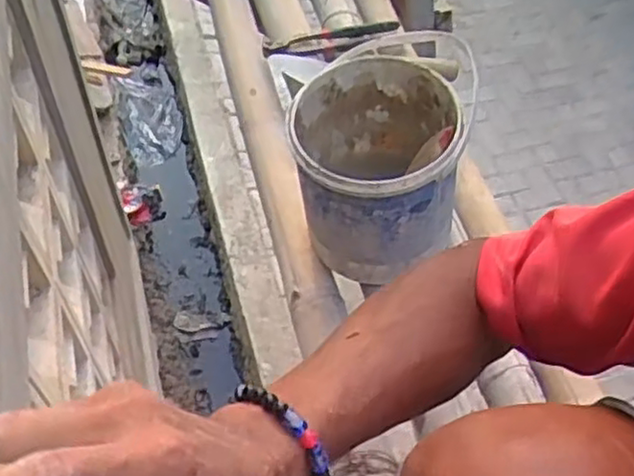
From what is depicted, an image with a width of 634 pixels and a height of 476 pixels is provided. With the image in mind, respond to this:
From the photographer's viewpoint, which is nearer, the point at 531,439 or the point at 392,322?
the point at 531,439

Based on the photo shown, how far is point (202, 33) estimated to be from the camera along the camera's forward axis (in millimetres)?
2805

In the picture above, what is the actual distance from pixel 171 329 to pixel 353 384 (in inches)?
87.45

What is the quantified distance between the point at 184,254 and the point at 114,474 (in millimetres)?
2467

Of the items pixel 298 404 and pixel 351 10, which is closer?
pixel 298 404

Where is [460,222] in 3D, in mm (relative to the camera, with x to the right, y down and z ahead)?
(172, -19, 839)

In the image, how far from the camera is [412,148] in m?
0.815

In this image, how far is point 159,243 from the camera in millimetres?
2698

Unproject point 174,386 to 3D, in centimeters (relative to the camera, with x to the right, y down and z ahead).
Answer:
(-48.5, 50.3, 240.4)

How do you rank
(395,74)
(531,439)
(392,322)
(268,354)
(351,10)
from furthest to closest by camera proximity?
1. (268,354)
2. (351,10)
3. (395,74)
4. (392,322)
5. (531,439)

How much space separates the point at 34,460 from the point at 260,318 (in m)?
2.016

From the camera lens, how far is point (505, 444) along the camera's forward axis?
0.977ft

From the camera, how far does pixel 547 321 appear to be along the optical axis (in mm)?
380

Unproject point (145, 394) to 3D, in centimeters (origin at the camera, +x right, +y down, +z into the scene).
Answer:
(-6.4, 5.8, 26.4)

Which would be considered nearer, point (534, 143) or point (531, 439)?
point (531, 439)

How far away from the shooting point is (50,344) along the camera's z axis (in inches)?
31.55

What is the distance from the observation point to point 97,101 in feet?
8.202

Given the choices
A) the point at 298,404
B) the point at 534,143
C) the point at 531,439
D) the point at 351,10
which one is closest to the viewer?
the point at 531,439

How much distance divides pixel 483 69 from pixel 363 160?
196.0 centimetres

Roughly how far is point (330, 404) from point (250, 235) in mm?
2130

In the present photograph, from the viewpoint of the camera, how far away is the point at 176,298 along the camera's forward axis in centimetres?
257.2

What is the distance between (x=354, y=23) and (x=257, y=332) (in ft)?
4.468

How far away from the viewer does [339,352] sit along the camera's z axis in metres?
0.370
